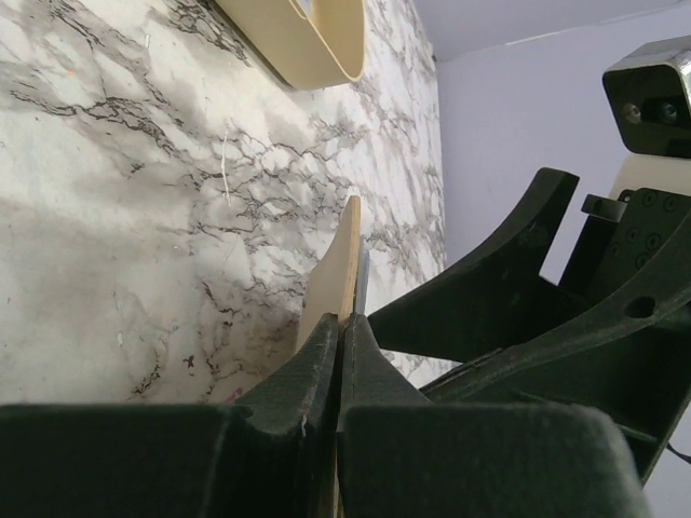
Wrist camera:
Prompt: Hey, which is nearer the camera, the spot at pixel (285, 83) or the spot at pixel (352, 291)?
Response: the spot at pixel (352, 291)

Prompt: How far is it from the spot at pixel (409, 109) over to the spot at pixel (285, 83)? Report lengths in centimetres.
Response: 34.8 centimeters

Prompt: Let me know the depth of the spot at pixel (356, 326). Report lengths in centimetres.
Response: 12.7 centimeters

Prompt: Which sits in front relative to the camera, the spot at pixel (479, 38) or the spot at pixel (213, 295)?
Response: the spot at pixel (213, 295)

